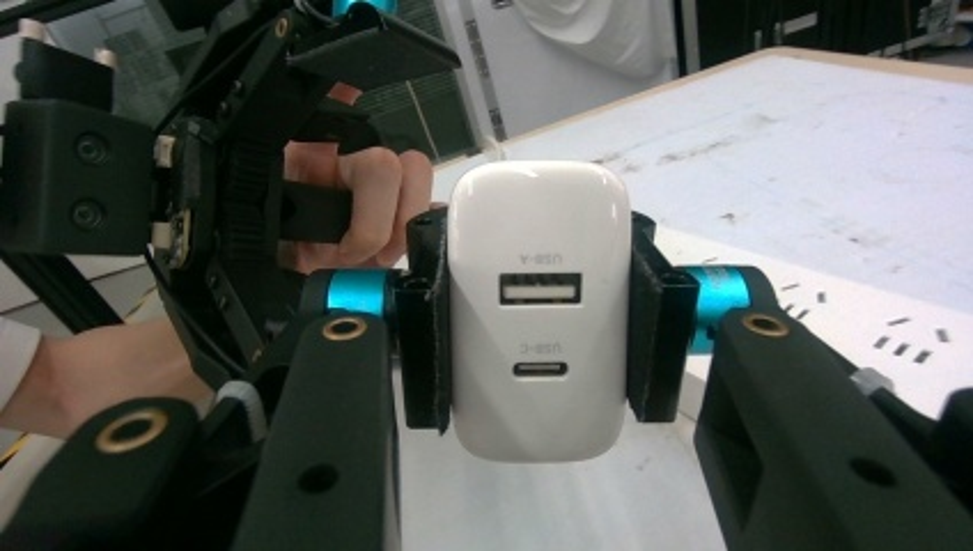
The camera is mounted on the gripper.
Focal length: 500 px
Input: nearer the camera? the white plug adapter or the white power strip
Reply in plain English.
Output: Should be the white plug adapter.
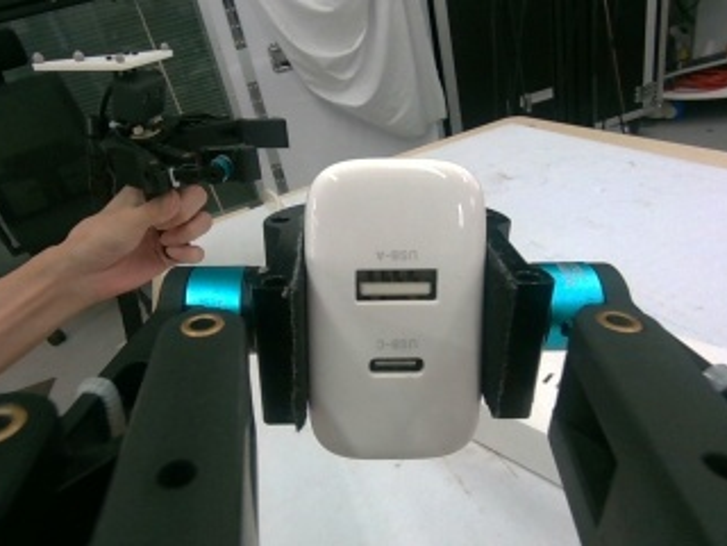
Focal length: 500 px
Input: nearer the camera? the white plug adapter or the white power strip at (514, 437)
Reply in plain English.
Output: Should be the white plug adapter.
